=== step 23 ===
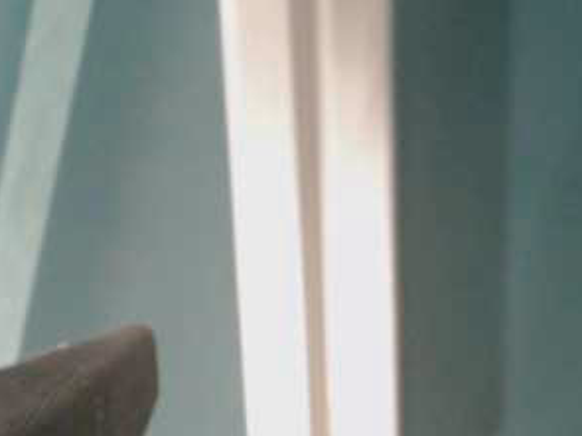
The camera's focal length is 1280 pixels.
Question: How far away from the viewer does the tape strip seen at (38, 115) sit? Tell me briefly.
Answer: About 29.4 centimetres from the camera.

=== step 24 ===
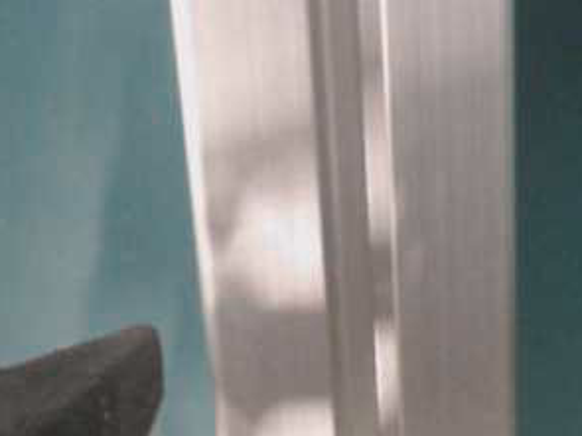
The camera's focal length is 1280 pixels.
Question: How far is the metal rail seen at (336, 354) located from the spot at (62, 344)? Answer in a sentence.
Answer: The distance is about 7.1 centimetres.

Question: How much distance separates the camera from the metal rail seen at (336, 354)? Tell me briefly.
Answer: About 12.2 centimetres.

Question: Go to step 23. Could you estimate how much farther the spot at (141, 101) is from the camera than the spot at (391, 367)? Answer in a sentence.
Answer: The spot at (141, 101) sits 4.2 centimetres further back.

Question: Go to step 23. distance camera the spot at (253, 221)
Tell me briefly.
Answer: 23.8 centimetres or so.

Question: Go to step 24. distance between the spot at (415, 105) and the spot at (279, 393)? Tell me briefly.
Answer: Roughly 3.0 centimetres.

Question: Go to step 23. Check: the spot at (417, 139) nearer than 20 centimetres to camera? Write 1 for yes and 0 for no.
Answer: 0

